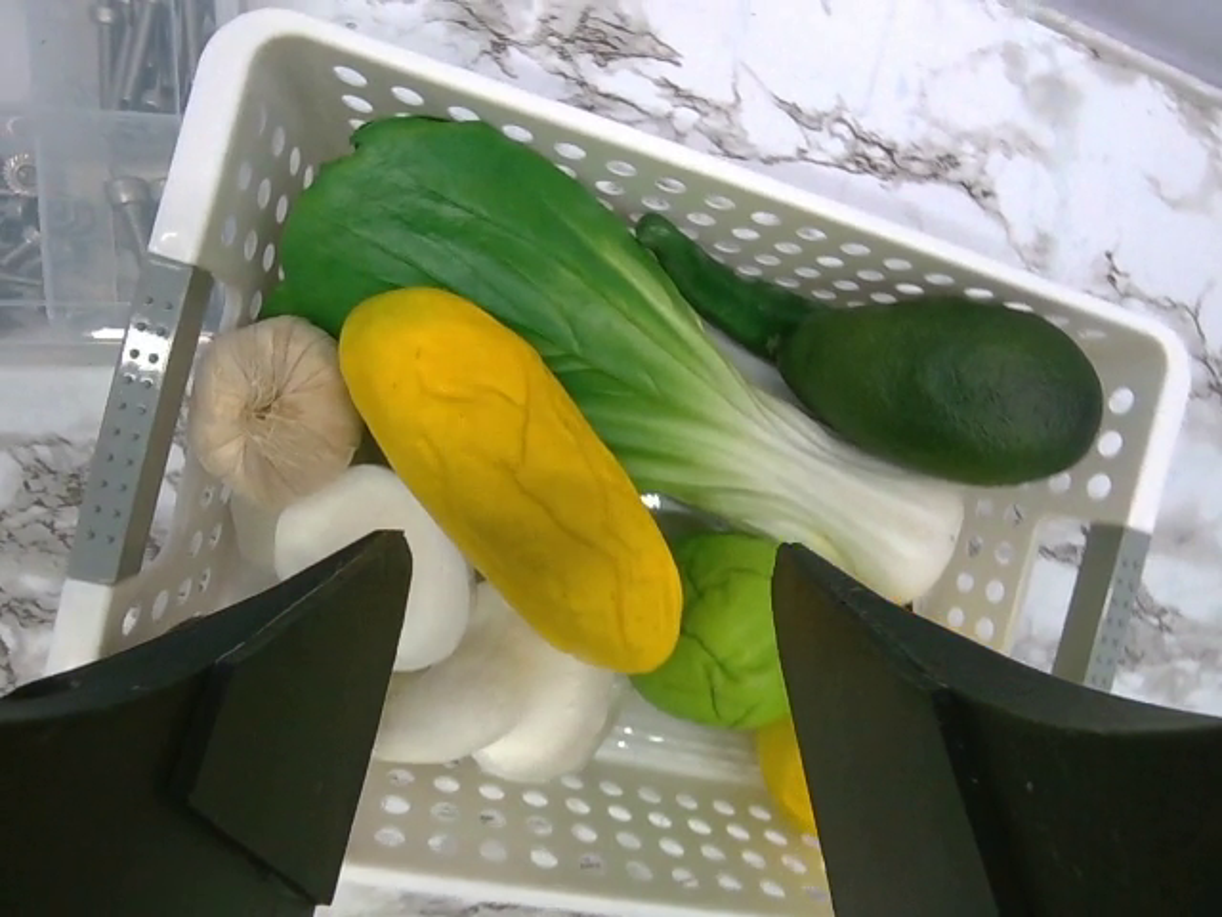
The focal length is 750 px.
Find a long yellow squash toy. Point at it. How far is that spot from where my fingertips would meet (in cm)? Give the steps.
Where the fingertips would meet: at (584, 562), depth ≈ 14.9 cm
Long yellow squash toy: at (472, 421), depth ≈ 17.3 cm
Ahead = object depth − fingertip depth = 17.3 − 14.9 = 2.4 cm
Right of the fingertips ≈ -2.7 cm
Down from the fingertips ≈ -2.9 cm
Distance = √(ahead² + right² + down²) = √(2.4² + (-2.7)² + (-2.9)²) = 4.6 cm
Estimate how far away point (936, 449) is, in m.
0.228
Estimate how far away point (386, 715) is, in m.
0.214
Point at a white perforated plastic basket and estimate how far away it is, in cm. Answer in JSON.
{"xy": [669, 830], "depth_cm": 25.5}
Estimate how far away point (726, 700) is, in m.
0.230
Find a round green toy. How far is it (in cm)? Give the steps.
Pixel: (718, 679)
Opposite edges: (710, 533), (710, 725)
Size in the image = 725 − 533 = 192 px
True size ≈ 6.1 cm
Distance from the camera = focal length × true size / size in the image = 750 × 6.1 / 192 = 23.8 cm
